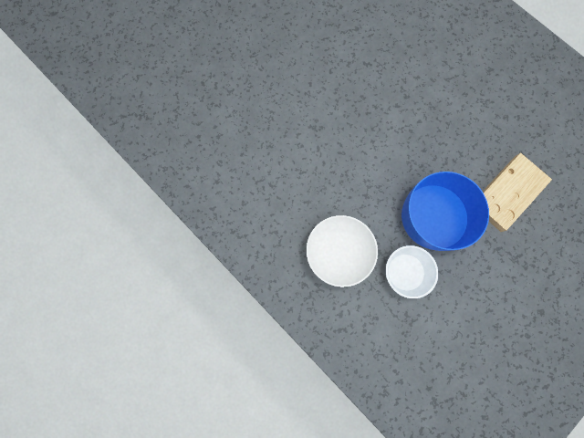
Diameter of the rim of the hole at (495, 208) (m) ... 0.021
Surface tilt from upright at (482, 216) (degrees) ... 3
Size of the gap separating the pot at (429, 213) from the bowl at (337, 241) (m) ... 0.081
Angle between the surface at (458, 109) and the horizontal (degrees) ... 0
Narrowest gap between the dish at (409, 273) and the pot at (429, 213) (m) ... 0.008
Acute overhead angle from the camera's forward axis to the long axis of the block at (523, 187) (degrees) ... 45
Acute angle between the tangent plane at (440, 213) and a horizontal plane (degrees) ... 0
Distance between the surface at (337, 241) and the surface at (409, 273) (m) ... 0.182
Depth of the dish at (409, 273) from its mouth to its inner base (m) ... 0.040
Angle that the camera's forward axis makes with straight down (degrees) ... 11
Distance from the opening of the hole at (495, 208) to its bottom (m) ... 0.006
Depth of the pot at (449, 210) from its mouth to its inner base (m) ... 0.077
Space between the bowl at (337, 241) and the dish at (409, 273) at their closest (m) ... 0.028
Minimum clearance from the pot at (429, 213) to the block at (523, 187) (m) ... 0.010
